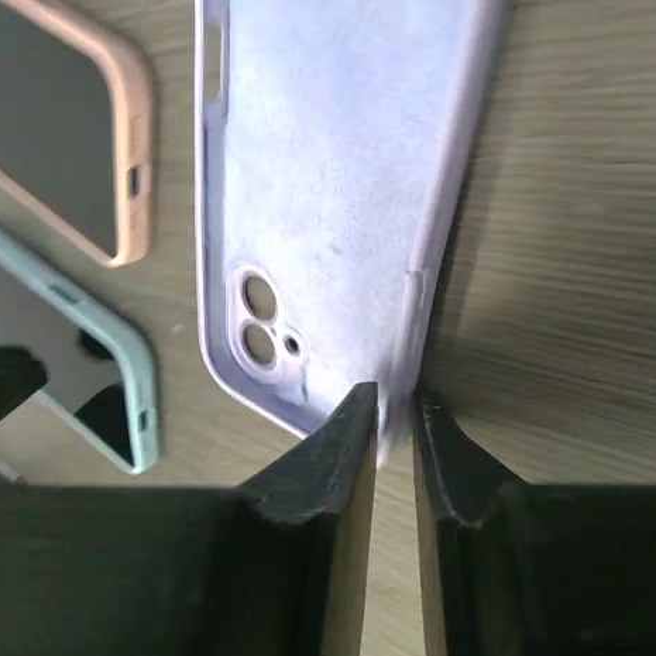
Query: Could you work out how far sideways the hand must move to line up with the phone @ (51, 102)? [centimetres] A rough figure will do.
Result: left 12 centimetres
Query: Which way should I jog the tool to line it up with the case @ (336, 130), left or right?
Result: left
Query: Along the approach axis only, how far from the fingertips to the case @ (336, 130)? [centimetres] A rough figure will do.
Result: about 4 centimetres
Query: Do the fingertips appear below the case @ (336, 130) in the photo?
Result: yes
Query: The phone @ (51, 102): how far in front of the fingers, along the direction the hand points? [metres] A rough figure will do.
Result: about 0.10 metres
